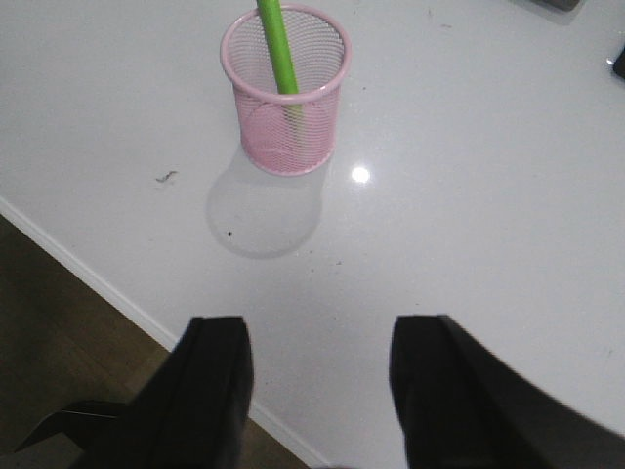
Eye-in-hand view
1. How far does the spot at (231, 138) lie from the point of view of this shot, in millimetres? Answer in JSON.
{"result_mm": 414}
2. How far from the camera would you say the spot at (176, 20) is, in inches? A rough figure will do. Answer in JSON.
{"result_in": 19}
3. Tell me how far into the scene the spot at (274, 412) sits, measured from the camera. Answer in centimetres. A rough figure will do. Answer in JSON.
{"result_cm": 32}
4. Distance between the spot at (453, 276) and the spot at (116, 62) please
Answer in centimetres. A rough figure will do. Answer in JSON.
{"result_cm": 35}
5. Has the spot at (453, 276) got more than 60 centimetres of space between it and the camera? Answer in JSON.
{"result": false}
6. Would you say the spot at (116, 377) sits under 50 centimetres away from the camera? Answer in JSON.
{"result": false}
